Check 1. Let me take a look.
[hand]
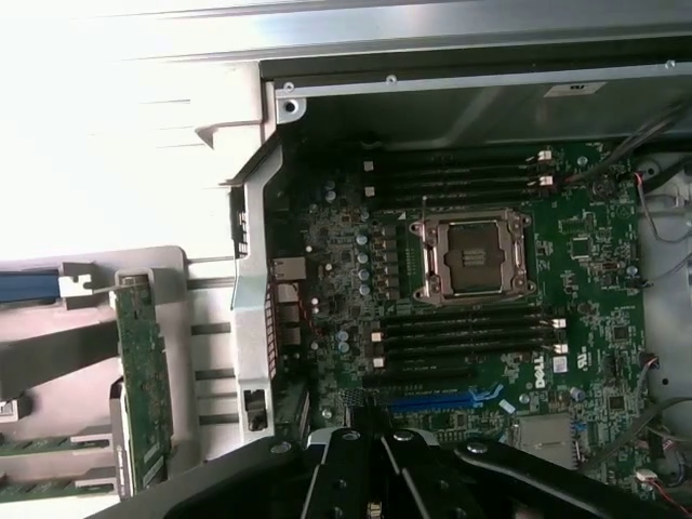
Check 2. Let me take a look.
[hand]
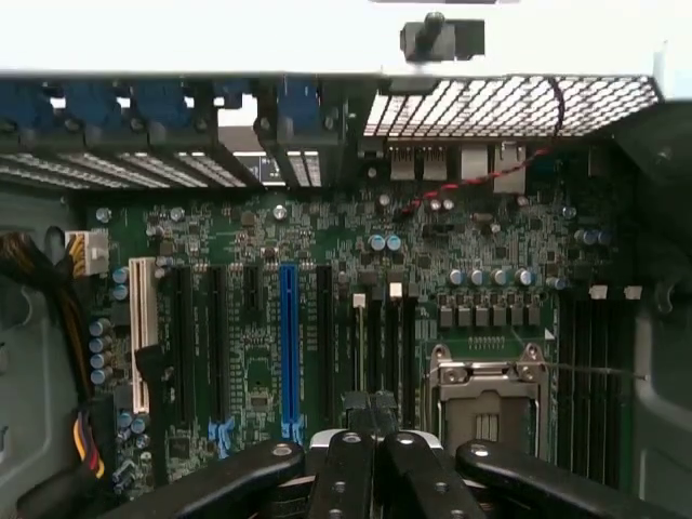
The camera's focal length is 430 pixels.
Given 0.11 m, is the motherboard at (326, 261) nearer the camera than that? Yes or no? No
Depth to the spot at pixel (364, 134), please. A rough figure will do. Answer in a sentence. I'd estimate 0.21 m.
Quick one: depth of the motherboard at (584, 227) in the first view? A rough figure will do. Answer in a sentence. It's roughly 0.36 m from the lens.
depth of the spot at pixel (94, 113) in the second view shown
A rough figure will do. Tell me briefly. Estimated at 0.13 m.
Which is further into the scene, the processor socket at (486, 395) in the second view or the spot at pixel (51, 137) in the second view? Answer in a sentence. I'd go with the processor socket at (486, 395) in the second view.
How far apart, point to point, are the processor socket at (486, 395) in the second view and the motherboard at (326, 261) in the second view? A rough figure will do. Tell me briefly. Around 0.12 m.
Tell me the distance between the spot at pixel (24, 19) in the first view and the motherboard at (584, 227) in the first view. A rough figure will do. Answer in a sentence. It's about 0.52 m.
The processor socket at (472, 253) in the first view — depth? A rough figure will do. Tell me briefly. Roughly 0.35 m.
